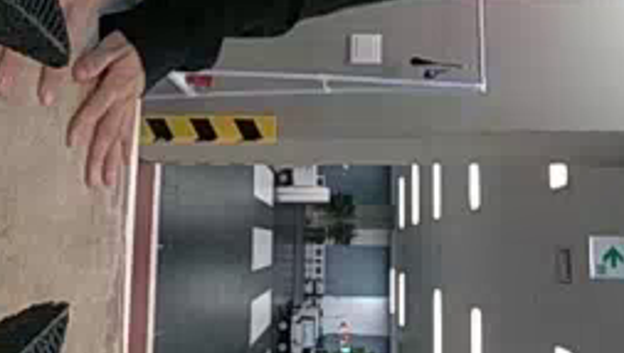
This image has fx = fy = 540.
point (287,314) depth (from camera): 32 feet
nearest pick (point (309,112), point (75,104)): point (75,104)
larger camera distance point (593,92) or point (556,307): point (556,307)
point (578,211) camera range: 12 feet
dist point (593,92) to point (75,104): 7 feet
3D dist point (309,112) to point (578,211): 8 feet
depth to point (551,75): 7 feet
